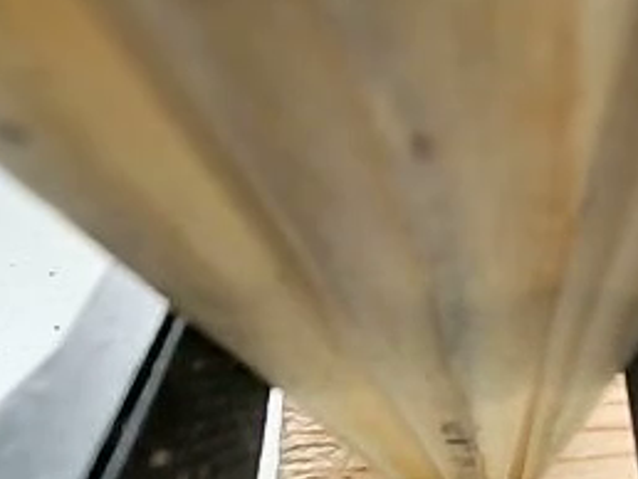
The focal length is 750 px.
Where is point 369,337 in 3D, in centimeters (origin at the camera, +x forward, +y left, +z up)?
(6.8, -0.5, -0.9)

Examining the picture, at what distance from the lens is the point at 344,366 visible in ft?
0.243

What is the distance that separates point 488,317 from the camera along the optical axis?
64 millimetres

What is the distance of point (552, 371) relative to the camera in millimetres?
74

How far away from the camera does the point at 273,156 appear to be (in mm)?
51

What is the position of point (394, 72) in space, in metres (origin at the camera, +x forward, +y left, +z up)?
(0.044, -0.004, 0.010)

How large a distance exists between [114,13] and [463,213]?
0.086 ft

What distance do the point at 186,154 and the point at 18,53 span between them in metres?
0.011

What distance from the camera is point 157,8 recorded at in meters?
0.043

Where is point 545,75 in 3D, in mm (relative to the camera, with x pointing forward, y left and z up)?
(43, -14, 10)

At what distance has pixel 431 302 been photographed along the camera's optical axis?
2.46 inches

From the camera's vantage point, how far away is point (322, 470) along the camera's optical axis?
0.131m

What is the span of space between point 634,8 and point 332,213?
0.026m

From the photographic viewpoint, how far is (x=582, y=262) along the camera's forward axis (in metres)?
0.058

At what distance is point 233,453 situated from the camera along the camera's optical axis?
8.0 centimetres

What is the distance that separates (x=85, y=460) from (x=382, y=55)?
41 millimetres
